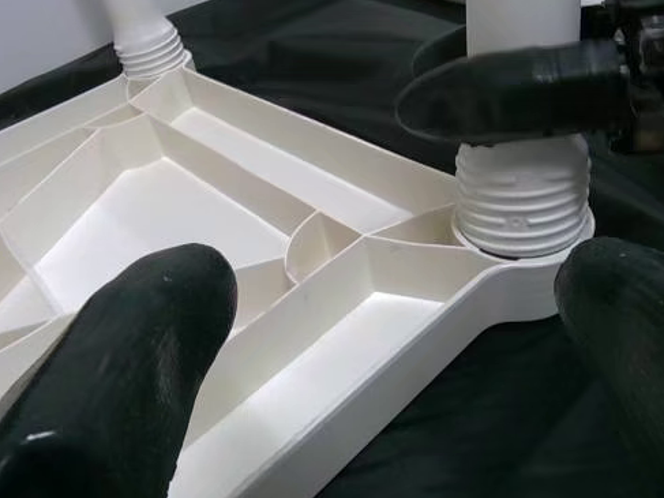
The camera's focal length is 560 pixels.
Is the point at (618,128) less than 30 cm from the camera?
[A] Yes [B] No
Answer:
[A]
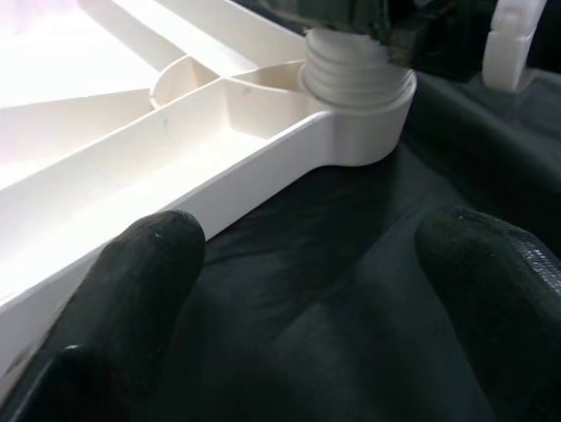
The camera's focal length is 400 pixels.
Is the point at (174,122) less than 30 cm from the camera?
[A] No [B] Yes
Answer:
[B]
